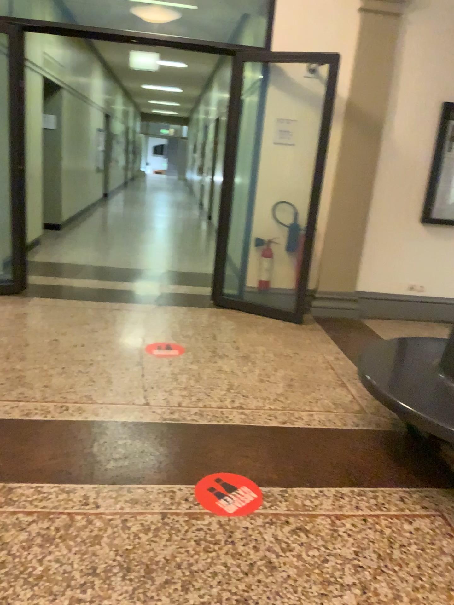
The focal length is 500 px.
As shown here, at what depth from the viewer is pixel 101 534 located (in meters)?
1.89

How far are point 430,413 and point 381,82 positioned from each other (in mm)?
3486

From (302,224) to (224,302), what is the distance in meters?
1.07

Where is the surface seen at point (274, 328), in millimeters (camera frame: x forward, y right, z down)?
(4434, 423, 287)

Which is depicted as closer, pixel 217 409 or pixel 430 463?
pixel 430 463

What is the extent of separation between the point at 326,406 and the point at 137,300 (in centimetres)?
230

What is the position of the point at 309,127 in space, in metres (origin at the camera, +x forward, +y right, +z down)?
(4.68, 0.77, -1.56)

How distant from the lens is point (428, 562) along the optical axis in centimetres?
192

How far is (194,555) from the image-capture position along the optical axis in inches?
72.1

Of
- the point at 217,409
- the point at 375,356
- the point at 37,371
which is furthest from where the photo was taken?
the point at 37,371

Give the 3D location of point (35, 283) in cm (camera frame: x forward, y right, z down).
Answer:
(490, -185, -12)

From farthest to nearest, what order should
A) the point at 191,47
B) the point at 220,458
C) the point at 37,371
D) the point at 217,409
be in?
the point at 191,47
the point at 37,371
the point at 217,409
the point at 220,458

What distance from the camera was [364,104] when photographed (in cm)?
458

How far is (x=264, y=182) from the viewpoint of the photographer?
4.79 metres

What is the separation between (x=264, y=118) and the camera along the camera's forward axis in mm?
4609

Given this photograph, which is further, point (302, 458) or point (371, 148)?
point (371, 148)

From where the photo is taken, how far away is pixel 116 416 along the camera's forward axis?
274 centimetres

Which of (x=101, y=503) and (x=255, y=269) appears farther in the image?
(x=255, y=269)

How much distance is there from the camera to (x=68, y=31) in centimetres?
431

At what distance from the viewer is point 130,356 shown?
11.6ft

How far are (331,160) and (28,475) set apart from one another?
372 centimetres

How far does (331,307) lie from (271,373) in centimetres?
164

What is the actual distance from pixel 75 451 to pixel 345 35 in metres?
4.01
